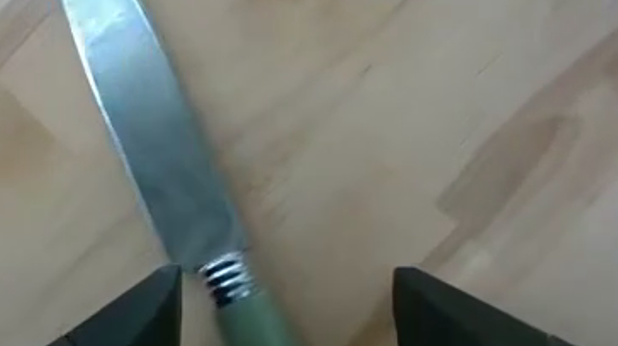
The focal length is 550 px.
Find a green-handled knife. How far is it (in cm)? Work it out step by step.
Position in the image: (199, 223)
Endpoints: (149, 214), (226, 179)
Apparent size = sqrt((226 - 149)**2 + (214 - 179)**2) = 85 px
Physical size ~ 1.9 cm
Distance = focal length * physical size / apparent size = 550 * 1.9 / 85 = 12.3 cm
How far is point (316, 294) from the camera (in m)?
0.115
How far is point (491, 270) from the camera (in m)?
0.111
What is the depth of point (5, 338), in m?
0.125
